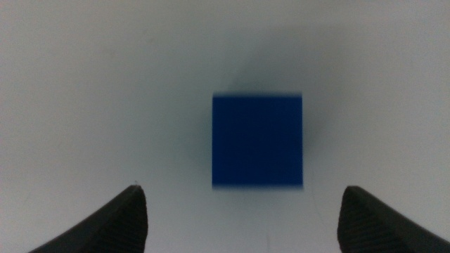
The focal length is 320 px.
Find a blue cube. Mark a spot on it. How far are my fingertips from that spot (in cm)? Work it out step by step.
Where the fingertips would meet: pixel (242, 210), depth ≈ 11.9 cm
Blue cube: pixel (256, 141), depth ≈ 17.2 cm
Forward = object depth - fingertip depth = 17.2 - 11.9 = 5.3 cm
Right of the fingertips ≈ 1.1 cm
Down from the fingertips ≈ -2.3 cm
Distance = √(forward² + right² + down²) = √(5.3² + 1.1² + (-2.3)²) = 5.9 cm
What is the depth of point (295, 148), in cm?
17.2
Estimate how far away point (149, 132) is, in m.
0.232
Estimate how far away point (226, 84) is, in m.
0.231
